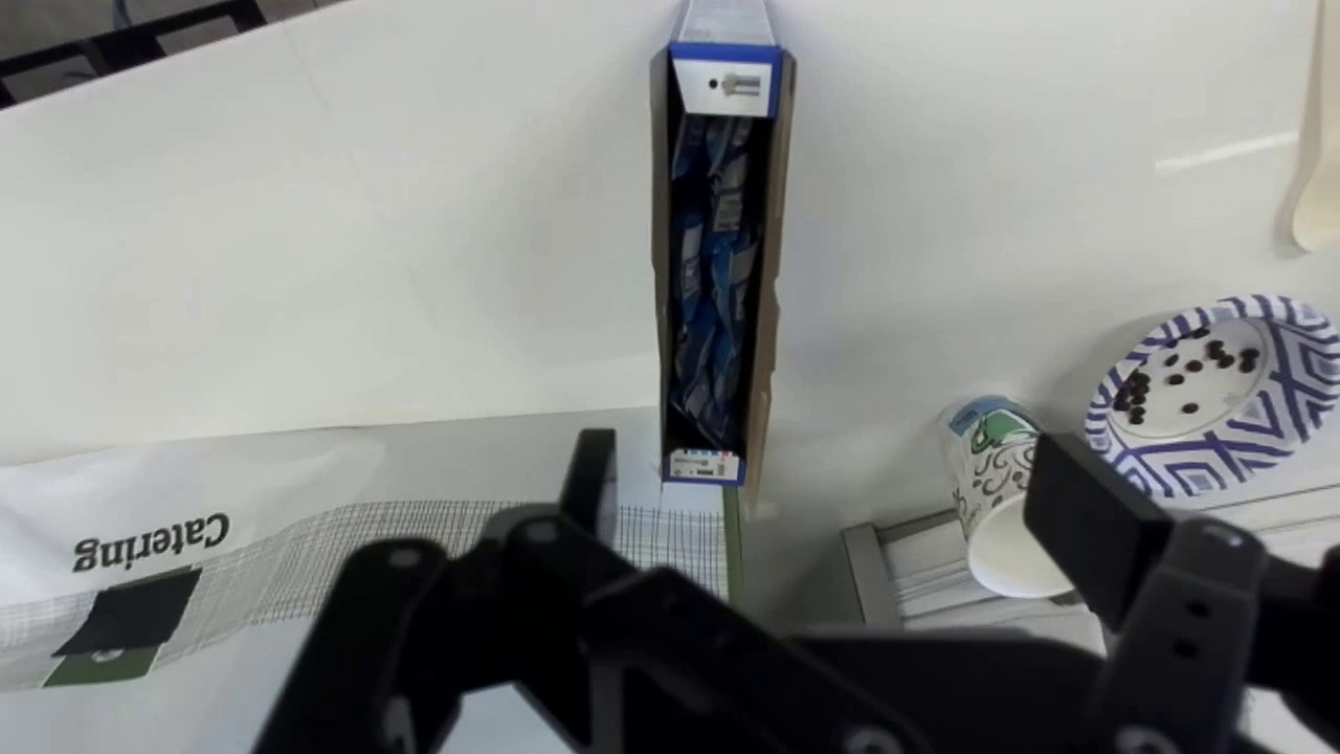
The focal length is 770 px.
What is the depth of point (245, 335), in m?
0.49
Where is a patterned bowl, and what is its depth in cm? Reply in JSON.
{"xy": [1226, 451], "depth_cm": 51.1}
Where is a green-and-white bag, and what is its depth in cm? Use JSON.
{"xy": [284, 535], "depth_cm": 46.5}
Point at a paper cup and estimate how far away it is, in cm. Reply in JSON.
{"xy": [990, 451], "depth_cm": 46.2}
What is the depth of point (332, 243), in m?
0.45
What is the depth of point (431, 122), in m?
0.41
